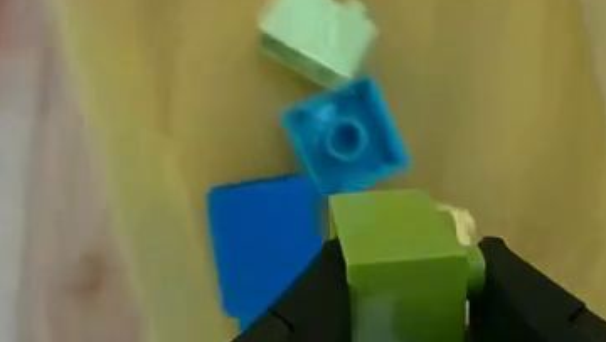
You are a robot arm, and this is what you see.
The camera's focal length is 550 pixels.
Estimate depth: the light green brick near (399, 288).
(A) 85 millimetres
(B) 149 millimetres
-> (A) 85 millimetres
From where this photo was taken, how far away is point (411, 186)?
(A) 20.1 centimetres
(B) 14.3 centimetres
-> (A) 20.1 centimetres
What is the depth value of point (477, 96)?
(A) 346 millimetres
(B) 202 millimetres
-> (B) 202 millimetres
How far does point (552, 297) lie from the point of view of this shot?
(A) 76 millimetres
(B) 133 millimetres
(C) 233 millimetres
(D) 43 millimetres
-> (A) 76 millimetres
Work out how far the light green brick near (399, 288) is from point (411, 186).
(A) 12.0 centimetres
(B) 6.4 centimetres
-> (A) 12.0 centimetres
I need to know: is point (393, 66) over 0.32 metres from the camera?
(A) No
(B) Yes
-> (A) No
